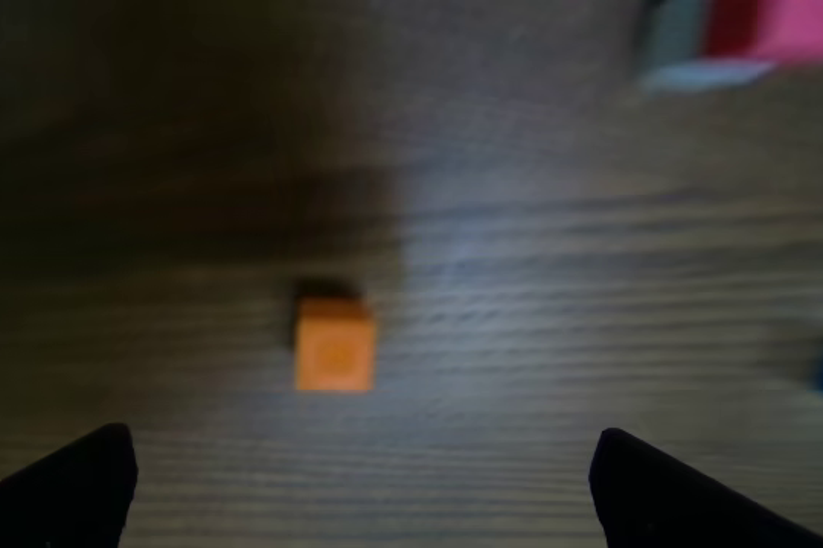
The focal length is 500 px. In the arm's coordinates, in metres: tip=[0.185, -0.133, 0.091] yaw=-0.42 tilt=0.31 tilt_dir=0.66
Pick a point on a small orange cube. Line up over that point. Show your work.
Small orange cube: pixel (334, 326)
Where the gripper would land: (330, 333)
Offset right in the image ≈ 0.001 m
Offset up in the image ≈ 0.002 m
Image right, in the arm's axes = (cos(yaw), sin(yaw)) = (cos(-0.42), sin(-0.42)) = (0.913, -0.408)
Image up, in the arm's axes = (-sin(yaw), cos(yaw)) = (0.408, 0.913)
Move = offset right × image right + offset up × image up = 0.001 × (0.913, -0.408) + 0.002 × (0.408, 0.913) = (0.002, 0.001) m
Goal = tip + move = (0.185, -0.133) + (0.002, 0.001) = (0.187, -0.132) m
Distance to move = √(0.002² + 0.001²) = 0.002 m
Lined up to begin with (within 0.02 m)? 0.002 < 0.02, so yes
